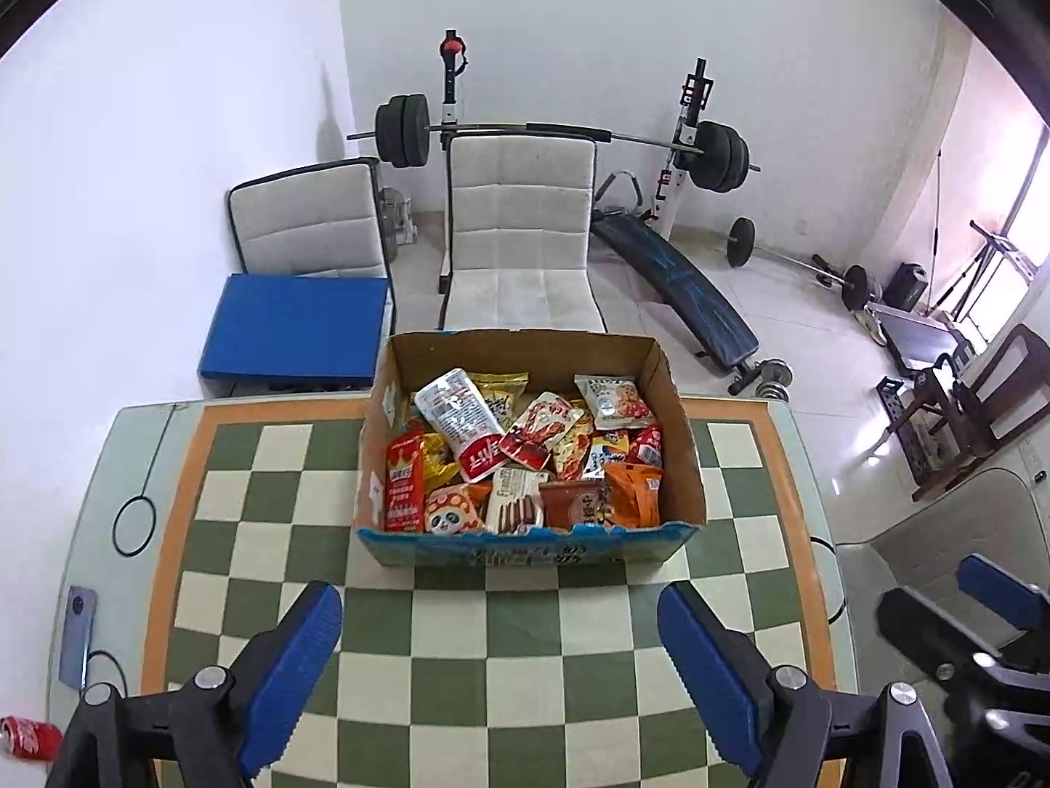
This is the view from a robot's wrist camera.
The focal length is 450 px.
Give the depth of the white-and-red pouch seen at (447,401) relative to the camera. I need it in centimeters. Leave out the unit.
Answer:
48.4
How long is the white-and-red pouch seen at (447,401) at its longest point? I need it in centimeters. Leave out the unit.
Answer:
11.9
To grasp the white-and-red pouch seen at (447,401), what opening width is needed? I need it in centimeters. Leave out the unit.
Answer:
5.8
